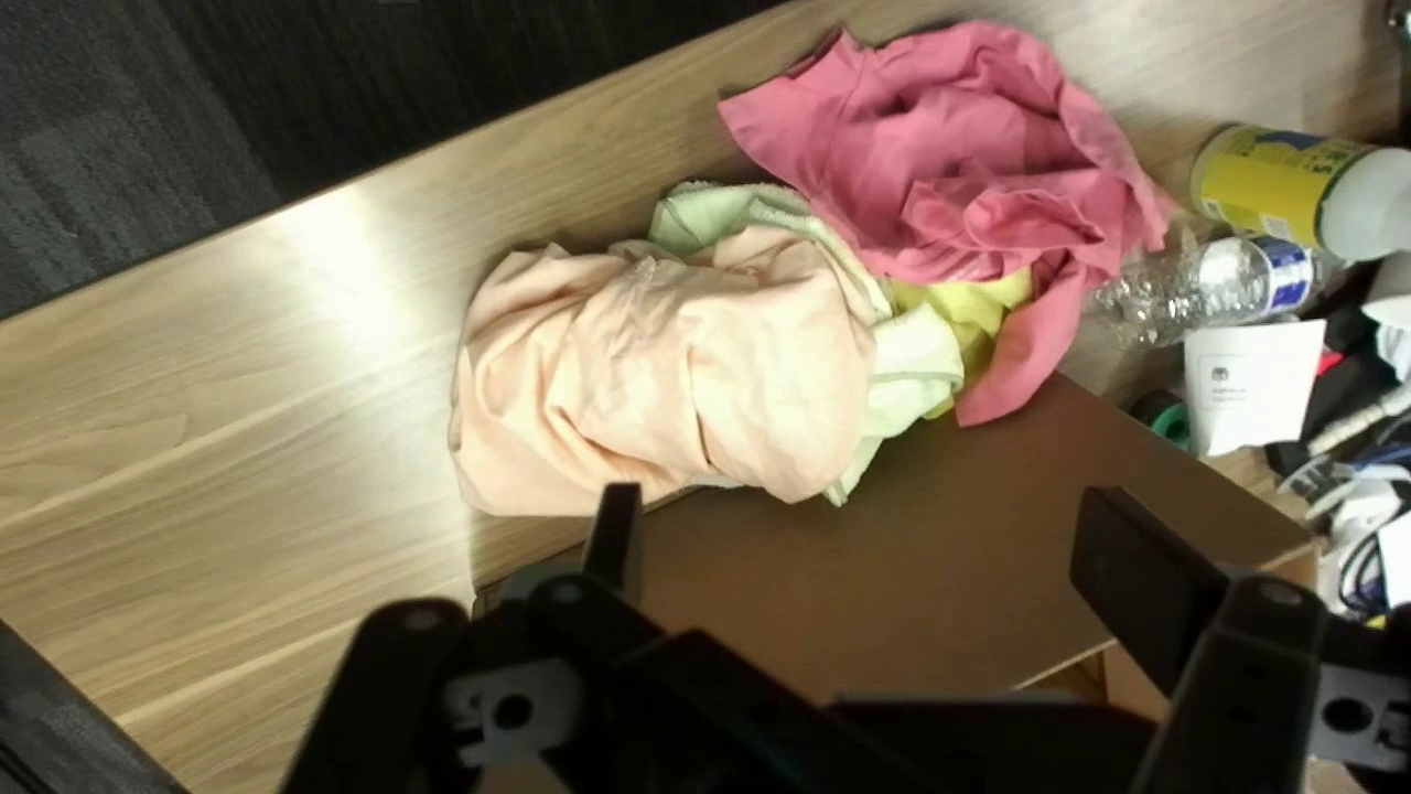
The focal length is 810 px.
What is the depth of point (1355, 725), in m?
0.111
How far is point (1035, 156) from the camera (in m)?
0.530
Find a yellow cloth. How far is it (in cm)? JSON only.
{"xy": [976, 313], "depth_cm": 56.8}
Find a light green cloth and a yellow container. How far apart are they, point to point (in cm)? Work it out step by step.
Light green cloth: pixel (909, 364), depth ≈ 51.2 cm
Yellow container: pixel (1268, 182), depth ≈ 52.7 cm
Difference across the image ≈ 26.5 cm
Depth difference = 52.7 - 51.2 = 1.5 cm
Straight-line distance = sqrt(difference across the image^2 + depth difference^2) = sqrt(26.5^2 + 1.5^2) = 26.5 cm
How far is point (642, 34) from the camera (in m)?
1.172
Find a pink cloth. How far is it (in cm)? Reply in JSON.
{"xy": [960, 143], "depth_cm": 51.5}
